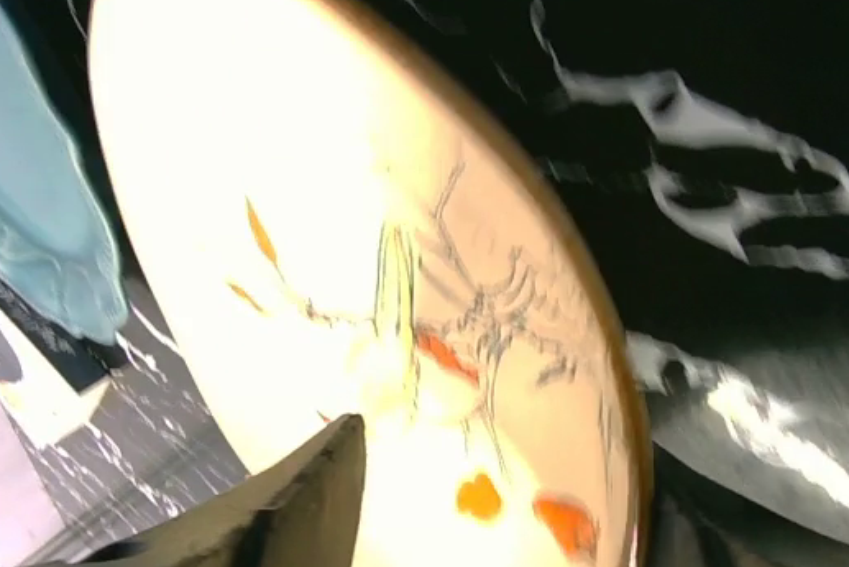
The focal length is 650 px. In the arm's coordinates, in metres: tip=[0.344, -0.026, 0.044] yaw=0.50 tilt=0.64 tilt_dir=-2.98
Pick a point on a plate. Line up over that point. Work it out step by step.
Plate: pixel (30, 219)
Where the gripper would land: (553, 358)
Error right in the image ≈ -0.274 m
Error up in the image ≈ -0.030 m (measured in the arm's xy plane; from this camera angle, the point appears above the landing spot)
Image right, in the arm's axes = (cos(yaw), sin(yaw)) = (cos(0.50), sin(0.50)) = (0.878, 0.479)
Image up, in the arm's axes = (-sin(yaw), cos(yaw)) = (-0.479, 0.878)
Move = error right × image right + error up × image up = -0.274 × (0.878, 0.479) + (-0.030) × (-0.479, 0.878) = (-0.226, -0.158) m
Goal = tip + move = (0.344, -0.026) + (-0.226, -0.158) = (0.118, -0.184) m
Distance to move = √((-0.226)² + (-0.158)²) = 0.276 m
Already lined up (within 0.02 m)? 0.276 ≥ 0.02, so no
